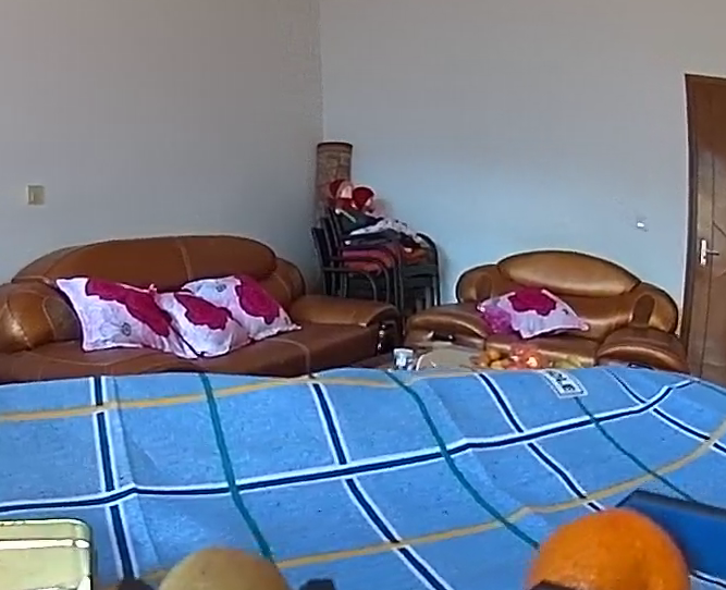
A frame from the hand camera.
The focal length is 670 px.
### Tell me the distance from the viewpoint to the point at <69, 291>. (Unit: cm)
245.2 cm

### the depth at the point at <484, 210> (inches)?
174.7 in

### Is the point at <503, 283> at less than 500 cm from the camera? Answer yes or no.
yes

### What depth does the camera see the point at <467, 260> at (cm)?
451.1 cm

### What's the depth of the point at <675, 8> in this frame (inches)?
150.4 in

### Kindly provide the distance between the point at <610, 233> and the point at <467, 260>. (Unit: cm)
99.7 cm

